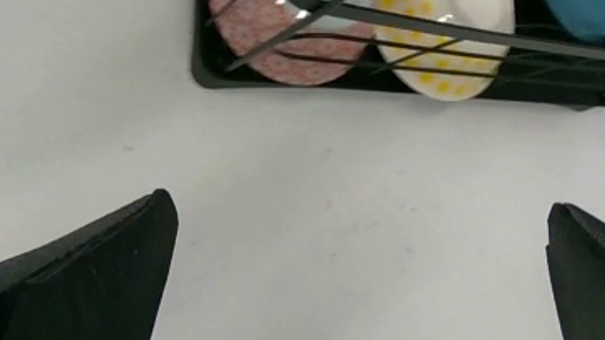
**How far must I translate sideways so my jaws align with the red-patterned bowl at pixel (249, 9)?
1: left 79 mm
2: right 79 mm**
1

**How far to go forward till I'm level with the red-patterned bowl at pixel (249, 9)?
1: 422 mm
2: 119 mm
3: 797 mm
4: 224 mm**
4

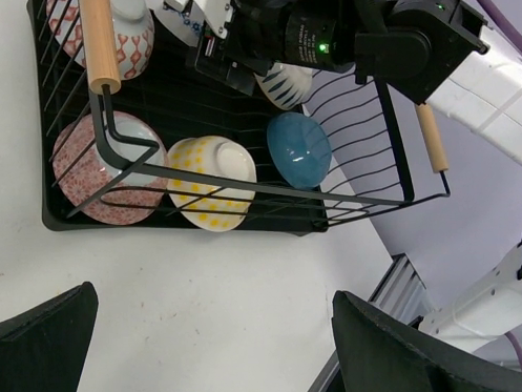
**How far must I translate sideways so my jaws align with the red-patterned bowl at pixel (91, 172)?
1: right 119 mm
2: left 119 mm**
2

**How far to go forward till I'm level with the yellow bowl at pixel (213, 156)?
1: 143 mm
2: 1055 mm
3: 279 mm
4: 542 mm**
3

